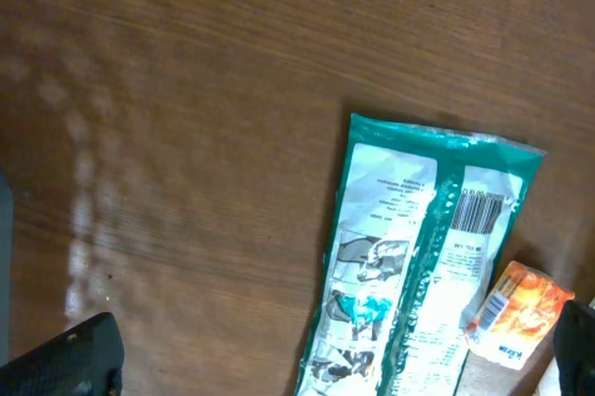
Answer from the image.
If you stood in front of the camera looking at it, would the green-and-white plastic packet at (435, 183) be on your right?
(A) no
(B) yes
-> A
With the camera turning leftward, would whatever is at the centre of the current view leave the shot later or earlier than the barcode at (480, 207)?
(A) later
(B) earlier
-> A
If the gripper's lateral error is its position minus the barcode's, with leftward positive in the camera view, is that error positive or negative?
(A) positive
(B) negative
-> A
If fog creeps into the image from the bottom edge, which of the orange packet at (516, 318) or the green-and-white plastic packet at (435, 183) is swallowed first?
(A) the green-and-white plastic packet
(B) the orange packet
-> B
